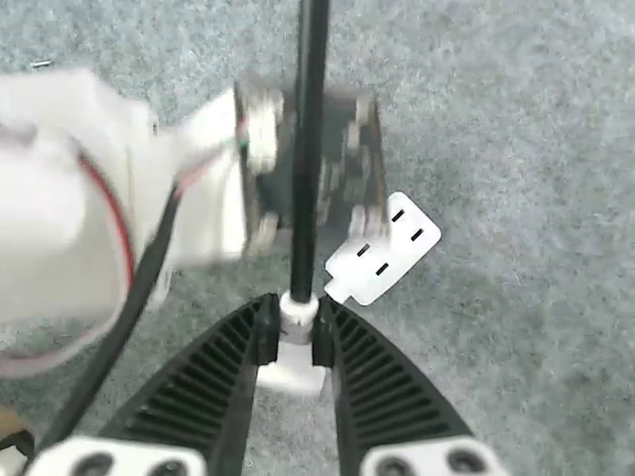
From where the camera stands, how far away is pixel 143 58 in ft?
0.728

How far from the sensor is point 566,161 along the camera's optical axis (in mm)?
222

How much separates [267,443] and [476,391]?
0.105m

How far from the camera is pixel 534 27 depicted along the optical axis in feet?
0.736

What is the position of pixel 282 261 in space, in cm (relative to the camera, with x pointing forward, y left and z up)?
(22.0, 2.2, -1.1)

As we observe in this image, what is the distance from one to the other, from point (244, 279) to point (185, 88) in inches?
3.88

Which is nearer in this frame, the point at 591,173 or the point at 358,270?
the point at 358,270

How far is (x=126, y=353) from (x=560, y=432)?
0.214m

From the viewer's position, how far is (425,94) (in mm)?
222

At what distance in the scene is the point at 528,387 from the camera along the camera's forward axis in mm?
218

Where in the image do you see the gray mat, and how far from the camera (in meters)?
(516, 119), 0.223 meters

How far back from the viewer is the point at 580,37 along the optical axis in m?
0.224

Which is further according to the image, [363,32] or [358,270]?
[363,32]

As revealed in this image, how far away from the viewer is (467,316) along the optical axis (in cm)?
21.9

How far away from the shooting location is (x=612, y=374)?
0.718 feet

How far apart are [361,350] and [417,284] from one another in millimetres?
116

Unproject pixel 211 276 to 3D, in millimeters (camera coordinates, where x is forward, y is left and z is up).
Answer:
(219, 57, -18)
